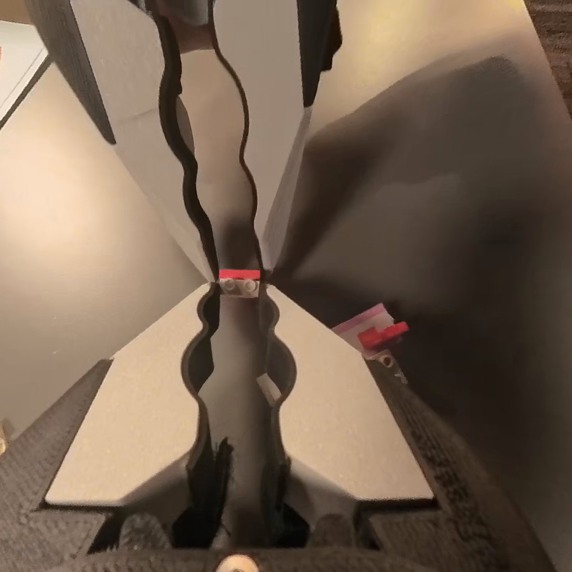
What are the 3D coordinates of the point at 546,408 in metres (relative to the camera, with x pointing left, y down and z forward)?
(-0.108, 0.053, 0.166)

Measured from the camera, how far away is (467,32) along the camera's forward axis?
0.301 metres

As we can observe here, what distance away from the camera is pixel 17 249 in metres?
0.176

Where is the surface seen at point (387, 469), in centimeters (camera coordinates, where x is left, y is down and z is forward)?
(-1.8, 3.5, 6.9)

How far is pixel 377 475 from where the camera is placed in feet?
0.219

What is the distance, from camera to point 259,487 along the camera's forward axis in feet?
0.447

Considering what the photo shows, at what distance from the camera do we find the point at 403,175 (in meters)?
0.227

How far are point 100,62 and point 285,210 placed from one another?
0.078 metres

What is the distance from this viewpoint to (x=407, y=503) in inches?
2.48

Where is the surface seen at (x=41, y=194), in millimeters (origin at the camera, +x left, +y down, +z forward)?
(133, -48, 194)

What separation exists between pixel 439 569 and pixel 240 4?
5.64 inches

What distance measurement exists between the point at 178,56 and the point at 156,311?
99mm

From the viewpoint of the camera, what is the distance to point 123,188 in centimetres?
20.2

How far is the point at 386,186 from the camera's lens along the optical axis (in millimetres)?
222

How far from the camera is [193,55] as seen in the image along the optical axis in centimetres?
26.4

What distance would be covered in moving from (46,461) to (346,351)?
0.073 m
